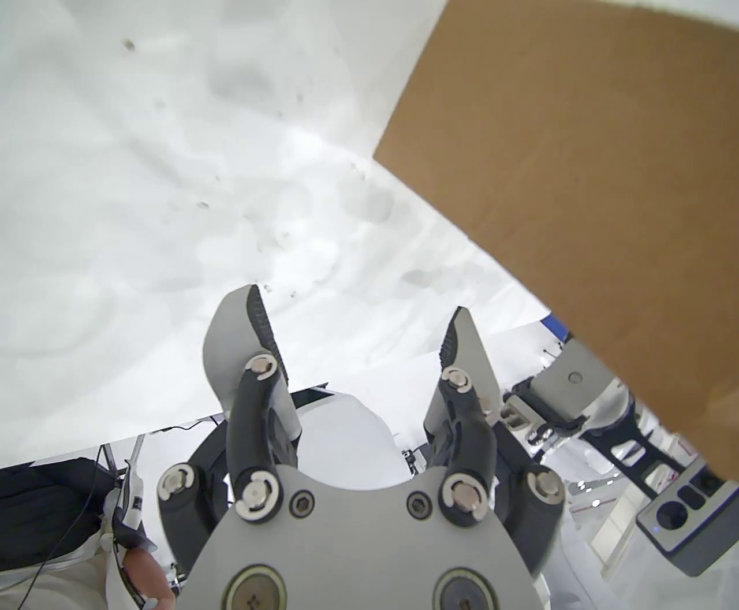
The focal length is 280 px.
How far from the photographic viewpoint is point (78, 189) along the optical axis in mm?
100

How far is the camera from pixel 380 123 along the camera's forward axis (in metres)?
0.138

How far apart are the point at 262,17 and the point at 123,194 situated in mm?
86

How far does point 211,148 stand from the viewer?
11.2 cm

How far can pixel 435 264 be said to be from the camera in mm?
255

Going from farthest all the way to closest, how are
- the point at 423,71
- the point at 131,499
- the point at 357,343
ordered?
the point at 131,499 → the point at 357,343 → the point at 423,71

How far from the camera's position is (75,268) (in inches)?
4.66

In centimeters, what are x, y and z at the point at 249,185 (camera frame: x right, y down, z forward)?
(-5.3, -6.0, 13.0)

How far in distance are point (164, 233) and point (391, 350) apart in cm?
27.1

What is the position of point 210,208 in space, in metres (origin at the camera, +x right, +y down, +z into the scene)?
(-0.071, -0.049, 0.129)

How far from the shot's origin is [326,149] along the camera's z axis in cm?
13.5

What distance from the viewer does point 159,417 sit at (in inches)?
8.92

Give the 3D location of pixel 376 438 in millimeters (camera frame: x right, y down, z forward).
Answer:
(27, 204, 444)

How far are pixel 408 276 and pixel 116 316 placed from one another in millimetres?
207

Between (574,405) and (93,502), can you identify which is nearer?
(574,405)

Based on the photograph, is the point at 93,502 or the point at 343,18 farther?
the point at 93,502

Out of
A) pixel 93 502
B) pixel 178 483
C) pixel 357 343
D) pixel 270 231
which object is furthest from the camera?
pixel 93 502

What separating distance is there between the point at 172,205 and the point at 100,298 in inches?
2.55

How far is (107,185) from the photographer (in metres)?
0.103

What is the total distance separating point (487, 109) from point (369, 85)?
0.181 feet

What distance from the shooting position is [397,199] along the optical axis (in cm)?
17.8

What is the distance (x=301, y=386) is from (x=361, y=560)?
263 millimetres
